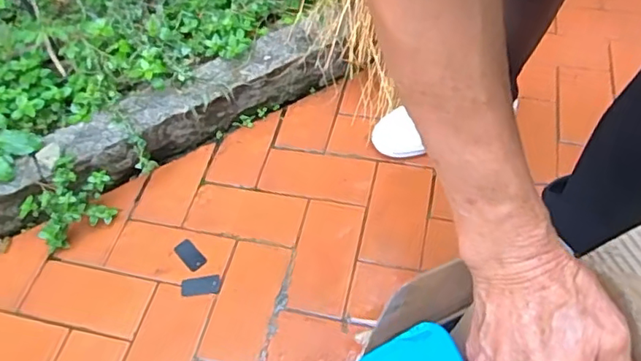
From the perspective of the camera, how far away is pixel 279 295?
0.822m

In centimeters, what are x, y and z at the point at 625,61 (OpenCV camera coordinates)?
(65.0, -25.3, 116.7)

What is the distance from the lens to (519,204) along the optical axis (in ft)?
0.994

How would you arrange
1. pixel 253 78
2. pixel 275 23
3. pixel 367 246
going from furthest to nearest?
pixel 275 23 → pixel 253 78 → pixel 367 246

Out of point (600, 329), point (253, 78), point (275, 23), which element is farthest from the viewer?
point (275, 23)

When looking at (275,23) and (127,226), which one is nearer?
(127,226)

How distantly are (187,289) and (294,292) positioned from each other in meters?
0.165

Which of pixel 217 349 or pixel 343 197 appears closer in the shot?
pixel 217 349

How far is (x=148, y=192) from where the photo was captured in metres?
0.954

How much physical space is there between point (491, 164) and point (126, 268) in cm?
71.3

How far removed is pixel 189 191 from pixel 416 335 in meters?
0.654

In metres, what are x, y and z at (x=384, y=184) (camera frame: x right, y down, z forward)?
(0.108, 0.007, 0.922)

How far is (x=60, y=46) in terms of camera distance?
0.976 meters

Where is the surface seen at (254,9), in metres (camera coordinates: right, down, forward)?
(-0.126, -0.325, 1.046)

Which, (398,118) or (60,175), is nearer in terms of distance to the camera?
(60,175)

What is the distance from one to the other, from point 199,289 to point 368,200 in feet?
0.996

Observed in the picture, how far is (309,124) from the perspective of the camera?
1.018 meters

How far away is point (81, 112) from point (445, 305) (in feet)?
2.494

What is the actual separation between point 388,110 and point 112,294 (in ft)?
1.822

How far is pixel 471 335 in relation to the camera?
35.1 centimetres

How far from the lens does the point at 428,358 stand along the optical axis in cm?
36.0

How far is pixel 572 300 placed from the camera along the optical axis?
0.300m

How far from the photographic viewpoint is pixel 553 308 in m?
0.302
